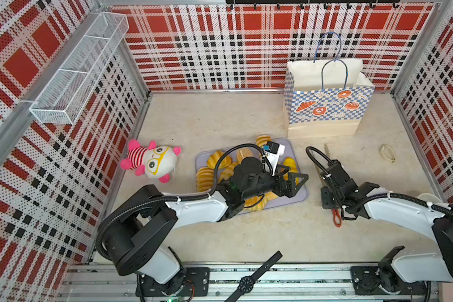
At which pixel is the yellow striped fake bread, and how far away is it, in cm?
(290, 161), 95.1 cm
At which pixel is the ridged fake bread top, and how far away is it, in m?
(262, 140), 1.008 m
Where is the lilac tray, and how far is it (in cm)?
(246, 167), 65.8 cm
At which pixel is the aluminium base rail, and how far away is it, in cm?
(283, 292), 74.0 cm
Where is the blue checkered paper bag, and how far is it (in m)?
(326, 94), 0.888 m
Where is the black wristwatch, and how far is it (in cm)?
(247, 284), 74.2 cm
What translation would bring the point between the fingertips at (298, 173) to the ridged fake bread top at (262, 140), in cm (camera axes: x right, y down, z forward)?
-10.6, -8.1, 20.1
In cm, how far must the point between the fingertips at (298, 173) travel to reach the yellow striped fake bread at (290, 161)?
14.4
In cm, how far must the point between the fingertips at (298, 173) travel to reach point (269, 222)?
19.7
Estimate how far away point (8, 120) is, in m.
0.585
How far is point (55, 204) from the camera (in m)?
0.730
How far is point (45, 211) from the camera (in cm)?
69.5
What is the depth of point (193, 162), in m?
0.996
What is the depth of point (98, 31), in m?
0.911
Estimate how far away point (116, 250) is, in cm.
43.7
